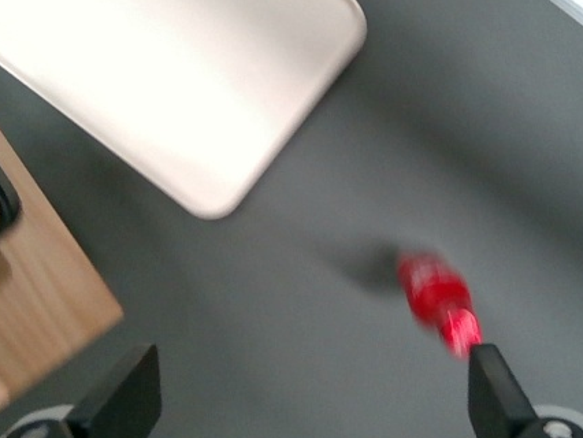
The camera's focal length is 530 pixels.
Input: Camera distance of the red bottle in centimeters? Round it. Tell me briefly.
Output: From the viewpoint of this photo, the red bottle is 45 cm away.
